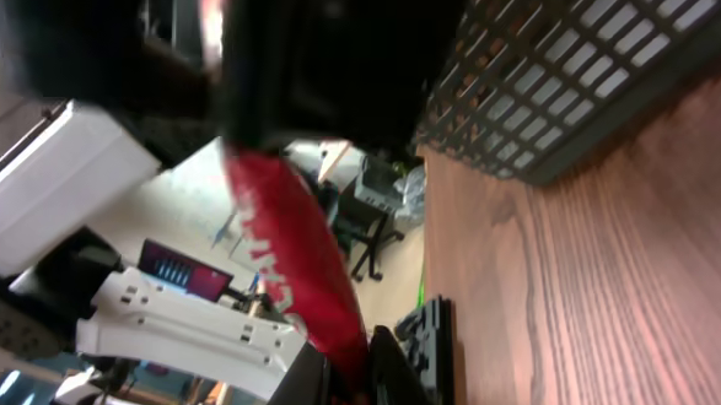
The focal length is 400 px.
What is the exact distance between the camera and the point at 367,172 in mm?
2498

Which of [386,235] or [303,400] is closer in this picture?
[303,400]

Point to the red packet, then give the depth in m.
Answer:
(291, 262), 0.073 m

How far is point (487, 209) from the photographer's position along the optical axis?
533 mm

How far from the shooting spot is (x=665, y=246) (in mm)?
305

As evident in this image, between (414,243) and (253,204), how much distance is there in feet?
7.98

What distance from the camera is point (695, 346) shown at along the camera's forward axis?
0.852ft

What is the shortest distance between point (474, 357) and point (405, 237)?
220.8 centimetres

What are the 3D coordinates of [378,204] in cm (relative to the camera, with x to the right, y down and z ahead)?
(11.4, 1.1, 249.4)

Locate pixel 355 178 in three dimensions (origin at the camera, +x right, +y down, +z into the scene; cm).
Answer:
(-3.3, -15.9, 264.7)

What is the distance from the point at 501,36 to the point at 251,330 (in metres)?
0.34

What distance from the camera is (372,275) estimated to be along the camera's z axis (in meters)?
2.77

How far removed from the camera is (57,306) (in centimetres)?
29.4

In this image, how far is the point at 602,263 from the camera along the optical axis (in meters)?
0.35

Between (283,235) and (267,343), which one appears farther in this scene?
(267,343)

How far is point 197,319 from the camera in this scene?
341 millimetres

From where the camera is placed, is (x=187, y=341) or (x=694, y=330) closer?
(x=694, y=330)

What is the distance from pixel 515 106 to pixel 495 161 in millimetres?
69
